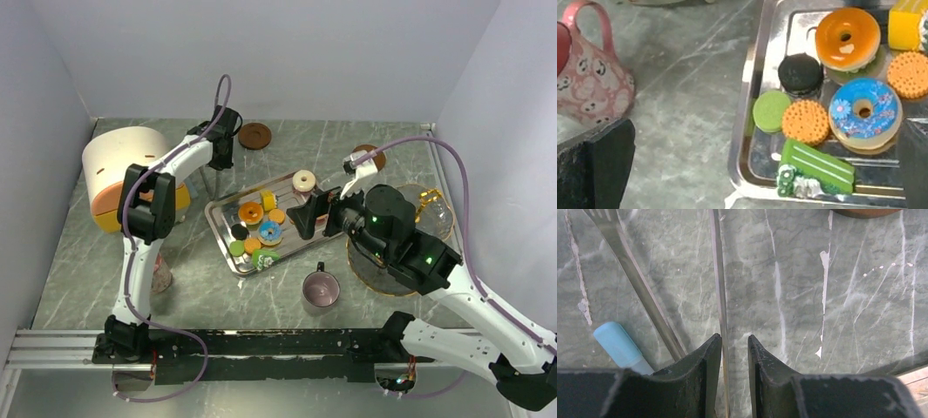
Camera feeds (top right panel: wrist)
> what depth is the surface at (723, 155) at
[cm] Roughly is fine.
50 cm.
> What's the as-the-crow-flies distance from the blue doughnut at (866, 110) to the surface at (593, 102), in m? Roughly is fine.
Looks like 0.30 m.
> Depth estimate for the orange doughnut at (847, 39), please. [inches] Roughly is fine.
I'd say 19 in.
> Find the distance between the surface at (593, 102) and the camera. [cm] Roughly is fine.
The surface at (593, 102) sits about 53 cm away.
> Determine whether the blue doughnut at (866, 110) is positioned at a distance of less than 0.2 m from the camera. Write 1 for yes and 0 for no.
0
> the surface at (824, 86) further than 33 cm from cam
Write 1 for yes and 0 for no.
1
